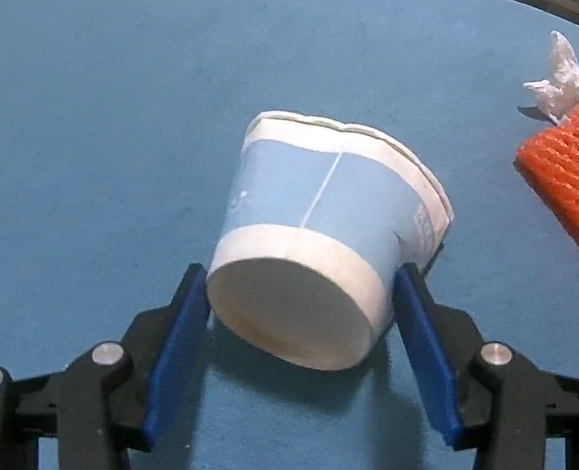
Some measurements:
[request] Estimate the true distance between the blue tablecloth near (25, 132) and pixel (127, 43). Tell me briefly. Don't guess: give none if it isn't shown.
[reply] Just about 97 mm.
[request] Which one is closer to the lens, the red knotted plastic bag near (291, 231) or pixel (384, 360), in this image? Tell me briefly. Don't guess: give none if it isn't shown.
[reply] none
[request] Do you see a blue-and-white paper cup anywhere? Answer yes or no.
[reply] yes
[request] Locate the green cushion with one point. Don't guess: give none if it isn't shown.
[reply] none
